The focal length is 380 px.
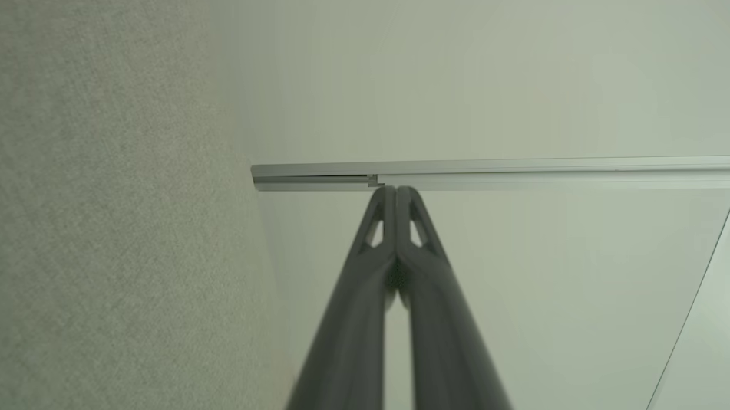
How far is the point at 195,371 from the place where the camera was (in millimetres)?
308

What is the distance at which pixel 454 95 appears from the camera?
2.194 feet

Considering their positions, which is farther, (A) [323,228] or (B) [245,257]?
(A) [323,228]

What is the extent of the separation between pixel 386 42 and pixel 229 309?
1.608 feet

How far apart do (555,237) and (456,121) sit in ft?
1.22

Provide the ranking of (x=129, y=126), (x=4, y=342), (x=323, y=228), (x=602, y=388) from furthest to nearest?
1. (x=602, y=388)
2. (x=323, y=228)
3. (x=129, y=126)
4. (x=4, y=342)

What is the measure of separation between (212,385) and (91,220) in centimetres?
18.8

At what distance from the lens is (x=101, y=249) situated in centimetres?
21.6

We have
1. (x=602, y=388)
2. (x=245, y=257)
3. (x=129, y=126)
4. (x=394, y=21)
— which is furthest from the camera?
(x=602, y=388)

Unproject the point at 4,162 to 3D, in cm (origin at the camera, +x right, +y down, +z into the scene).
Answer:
(-14.8, -1.8, 16.4)

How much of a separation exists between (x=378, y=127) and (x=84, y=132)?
552 millimetres

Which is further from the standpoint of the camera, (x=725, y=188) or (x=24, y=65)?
(x=725, y=188)

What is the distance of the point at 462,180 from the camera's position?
763 mm

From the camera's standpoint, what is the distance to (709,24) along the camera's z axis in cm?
55.4

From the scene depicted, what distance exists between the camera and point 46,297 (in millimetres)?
184

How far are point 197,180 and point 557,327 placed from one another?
961mm

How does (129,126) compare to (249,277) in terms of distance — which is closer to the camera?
(129,126)

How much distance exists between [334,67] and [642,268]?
0.84 meters

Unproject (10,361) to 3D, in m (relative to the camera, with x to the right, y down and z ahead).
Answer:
(-0.146, 0.065, 0.169)

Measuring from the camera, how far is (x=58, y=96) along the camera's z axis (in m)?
0.19

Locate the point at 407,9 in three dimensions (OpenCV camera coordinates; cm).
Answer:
(7.1, -33.2, 60.0)

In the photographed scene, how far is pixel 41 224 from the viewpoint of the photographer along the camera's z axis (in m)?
0.18

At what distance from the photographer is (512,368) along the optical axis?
3.405ft
